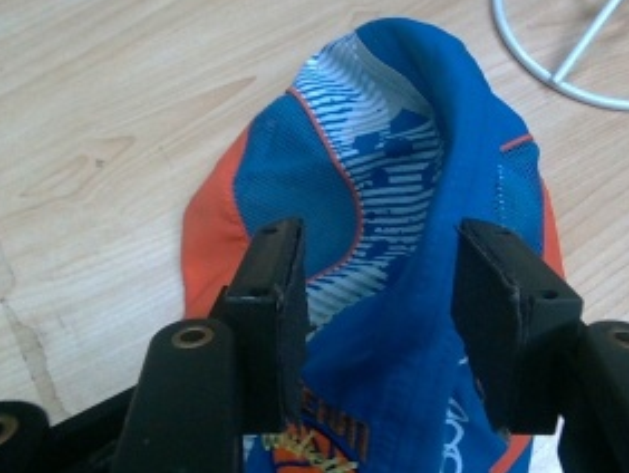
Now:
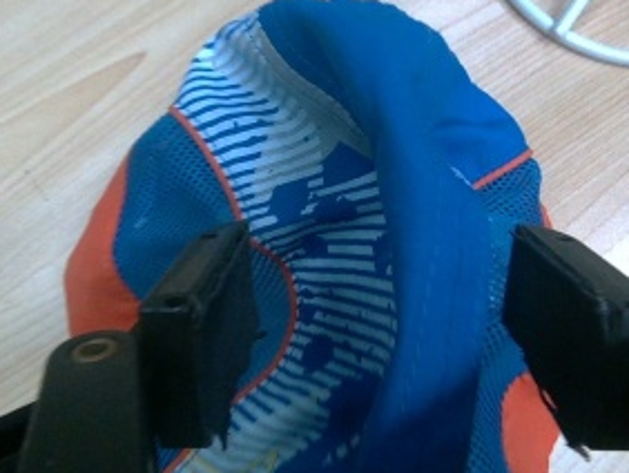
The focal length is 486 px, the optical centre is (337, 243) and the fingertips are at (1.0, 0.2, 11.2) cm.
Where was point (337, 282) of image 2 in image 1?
[394, 203]
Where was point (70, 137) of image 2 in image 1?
[195, 127]
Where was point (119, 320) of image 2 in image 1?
[226, 238]
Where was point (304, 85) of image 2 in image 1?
[385, 70]
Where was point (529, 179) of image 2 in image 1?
[531, 151]
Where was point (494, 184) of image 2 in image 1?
[506, 149]
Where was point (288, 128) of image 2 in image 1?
[367, 105]
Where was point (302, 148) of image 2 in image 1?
[375, 116]
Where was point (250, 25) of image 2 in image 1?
[350, 37]
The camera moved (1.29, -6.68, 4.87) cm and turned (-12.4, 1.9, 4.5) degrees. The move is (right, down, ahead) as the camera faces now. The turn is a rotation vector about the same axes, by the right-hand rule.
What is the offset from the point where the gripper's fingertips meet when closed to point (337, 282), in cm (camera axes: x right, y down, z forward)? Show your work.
In image 1: (394, 203)
Lens distortion: small
Corrected for the turn = (394, 203) rotated by (12.4, -1.9, -4.5) degrees = (372, 90)
Shift in y = 90 − 282 = -192 px
Pixels from centre = 90 − 243 = -153 px
Depth = (focal length × move down − pixels from centre × move ahead) / shift = (486 × (-6.68) − (-153) × 4.87) / (-192) = (-3246.48 − (-745.11)) / (-192) = -2501.37 / (-192) = 13.0 cm
Right of the camera = (x − centre x) × depth / focal length = (337 − 337) × 13.0 / 486 = 0.0 cm
Down from the camera = (y − centre y) × depth / focal length = (282 − 243) × 13.0 / 486 = 1.0 cm
Offset = (right, down, depth) − fingertips = (0.0, 1.0, 13.0) − (1.0, 0.2, 11.2) = (-1.0, 0.8, 1.8) cm
Between the fingers? no
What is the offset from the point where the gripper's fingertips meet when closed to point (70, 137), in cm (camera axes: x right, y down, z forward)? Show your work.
In image 1: (195, 127)
Lens distortion: small
Corrected for the turn = (195, 127) rotated by (12.4, -1.9, -4.5) degrees = (152, 20)
Shift in y = 20 − 137 = -117 px
Pixels from centre = 20 − 243 = -223 px
Depth = (focal length × move down − pixels from centre × move ahead) / shift = (486 × (-6.68) − (-223) × 4.87) / (-117) = (-3246.48 − (-1086.01)) / (-117) = -2160.47 / (-117) = 18.5 cm
Right of the camera = (x − centre x) × depth / focal length = (70 − 337) × 18.5 / 486 = -10.2 cm
Down from the camera = (y − centre y) × depth / focal length = (137 − 243) × 18.5 / 486 = -4.0 cm
Offset = (right, down, depth) − fingertips = (-10.2, -4.0, 18.5) − (1.0, 0.2, 11.2) = (-11.2, -4.2, 7.3) cm
Between the fingers? no
